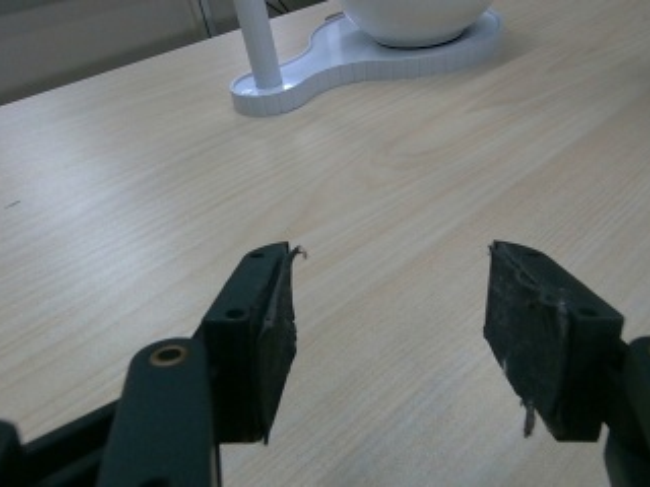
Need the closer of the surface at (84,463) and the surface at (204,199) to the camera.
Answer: The surface at (84,463).
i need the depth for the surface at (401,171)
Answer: About 241 millimetres.
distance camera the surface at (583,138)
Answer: About 242 millimetres.
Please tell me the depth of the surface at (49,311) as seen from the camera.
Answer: About 196 millimetres.
